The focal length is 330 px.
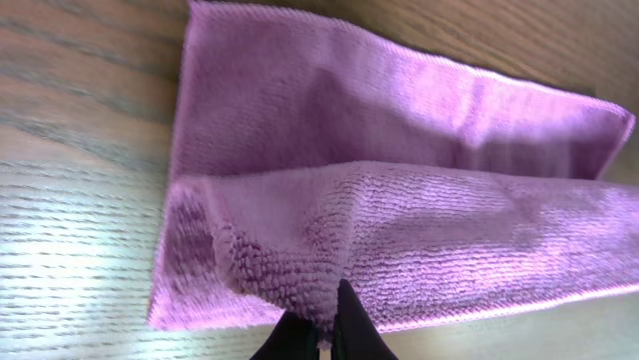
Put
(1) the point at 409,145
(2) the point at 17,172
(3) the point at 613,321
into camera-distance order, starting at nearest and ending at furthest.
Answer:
(2) the point at 17,172 < (1) the point at 409,145 < (3) the point at 613,321

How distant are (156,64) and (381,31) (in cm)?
10.1

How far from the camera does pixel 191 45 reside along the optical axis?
0.123 m

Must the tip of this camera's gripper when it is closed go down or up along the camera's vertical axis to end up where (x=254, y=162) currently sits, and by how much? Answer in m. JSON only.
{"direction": "up", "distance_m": 0.042}

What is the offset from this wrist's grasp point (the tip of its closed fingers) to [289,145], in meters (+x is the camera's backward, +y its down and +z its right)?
(-0.051, -0.049, -0.014)

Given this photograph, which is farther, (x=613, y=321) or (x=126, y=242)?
(x=613, y=321)

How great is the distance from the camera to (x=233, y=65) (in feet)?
0.425

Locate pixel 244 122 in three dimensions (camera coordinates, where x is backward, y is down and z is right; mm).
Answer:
(-136, -24, -33)

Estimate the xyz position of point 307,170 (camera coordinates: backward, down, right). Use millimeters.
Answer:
(-145, -4, -7)

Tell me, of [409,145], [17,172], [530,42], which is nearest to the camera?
[17,172]

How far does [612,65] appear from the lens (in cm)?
24.0

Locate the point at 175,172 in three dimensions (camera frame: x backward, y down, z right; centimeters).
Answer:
(-13.0, -0.3, -5.9)

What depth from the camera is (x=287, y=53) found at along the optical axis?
0.447 ft

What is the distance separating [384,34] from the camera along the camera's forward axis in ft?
0.513

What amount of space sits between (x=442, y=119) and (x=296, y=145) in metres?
0.087

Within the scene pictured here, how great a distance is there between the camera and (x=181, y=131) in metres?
0.128

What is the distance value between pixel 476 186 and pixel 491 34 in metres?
0.090

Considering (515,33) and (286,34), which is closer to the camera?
(286,34)

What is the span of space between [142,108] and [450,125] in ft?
0.505

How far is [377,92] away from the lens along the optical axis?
0.524 feet

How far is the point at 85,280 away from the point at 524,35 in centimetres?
26.1

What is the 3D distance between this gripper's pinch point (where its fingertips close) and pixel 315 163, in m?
0.071

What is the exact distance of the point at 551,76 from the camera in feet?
0.703

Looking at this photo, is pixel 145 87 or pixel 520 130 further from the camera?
pixel 520 130

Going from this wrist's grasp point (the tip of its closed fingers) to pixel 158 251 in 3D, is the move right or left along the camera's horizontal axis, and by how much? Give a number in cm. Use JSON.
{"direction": "left", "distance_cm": 6.8}

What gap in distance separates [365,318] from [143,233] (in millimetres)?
105

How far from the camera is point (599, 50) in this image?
229 mm
